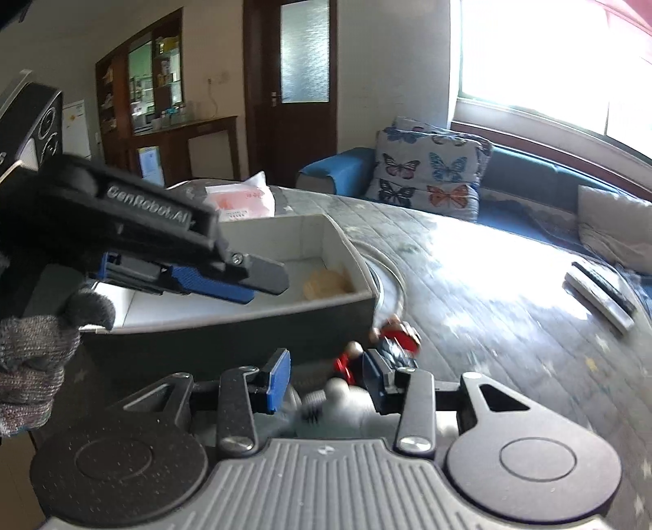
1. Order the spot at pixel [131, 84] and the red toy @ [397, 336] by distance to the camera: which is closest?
red toy @ [397, 336]
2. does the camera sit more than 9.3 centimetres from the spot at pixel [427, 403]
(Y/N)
N.
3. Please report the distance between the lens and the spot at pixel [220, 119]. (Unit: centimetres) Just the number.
221.3
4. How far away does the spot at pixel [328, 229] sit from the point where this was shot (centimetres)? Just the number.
39.5
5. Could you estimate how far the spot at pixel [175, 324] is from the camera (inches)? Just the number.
8.6
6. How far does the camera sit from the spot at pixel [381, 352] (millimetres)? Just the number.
230
